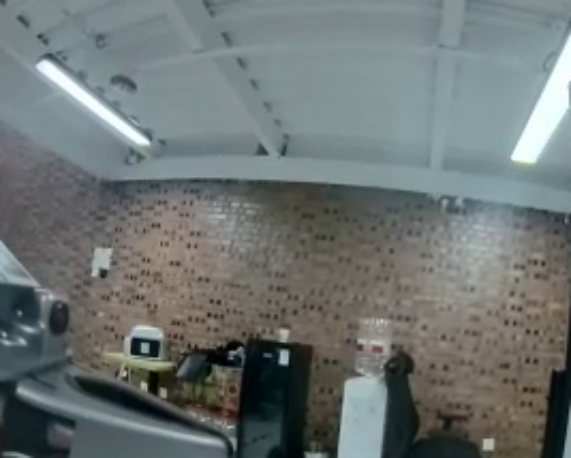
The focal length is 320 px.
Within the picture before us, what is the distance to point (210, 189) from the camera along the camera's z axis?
3.502 meters

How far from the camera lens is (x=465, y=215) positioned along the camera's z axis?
2.479m

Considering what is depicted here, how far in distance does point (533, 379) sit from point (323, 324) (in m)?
1.803

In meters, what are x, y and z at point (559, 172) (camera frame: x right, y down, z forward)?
(2.319, -0.652, 2.207)

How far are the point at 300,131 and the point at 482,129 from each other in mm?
1641

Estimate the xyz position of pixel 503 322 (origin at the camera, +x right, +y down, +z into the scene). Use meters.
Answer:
(1.667, 0.696, 2.047)

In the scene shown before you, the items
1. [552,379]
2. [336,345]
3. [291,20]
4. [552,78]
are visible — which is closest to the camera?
[552,379]

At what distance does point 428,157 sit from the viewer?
2811 millimetres

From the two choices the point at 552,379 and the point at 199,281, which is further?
the point at 199,281

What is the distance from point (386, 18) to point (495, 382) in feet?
8.700

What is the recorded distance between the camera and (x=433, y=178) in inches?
105.26

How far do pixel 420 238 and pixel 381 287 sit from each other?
534 millimetres

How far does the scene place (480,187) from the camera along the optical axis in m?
2.501

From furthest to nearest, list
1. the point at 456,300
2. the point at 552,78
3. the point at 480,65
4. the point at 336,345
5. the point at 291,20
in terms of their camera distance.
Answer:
1. the point at 336,345
2. the point at 456,300
3. the point at 291,20
4. the point at 480,65
5. the point at 552,78

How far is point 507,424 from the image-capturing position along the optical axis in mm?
1744

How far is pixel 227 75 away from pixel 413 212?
179.3cm

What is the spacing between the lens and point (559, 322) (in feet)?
6.100

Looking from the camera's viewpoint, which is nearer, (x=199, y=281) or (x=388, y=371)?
(x=388, y=371)

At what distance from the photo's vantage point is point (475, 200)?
2.481 metres

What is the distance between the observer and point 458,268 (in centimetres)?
233.8

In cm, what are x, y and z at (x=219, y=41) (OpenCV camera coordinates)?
(-51.0, -124.9, 226.2)

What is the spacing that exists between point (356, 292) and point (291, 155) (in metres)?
1.526

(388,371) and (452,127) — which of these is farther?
(452,127)
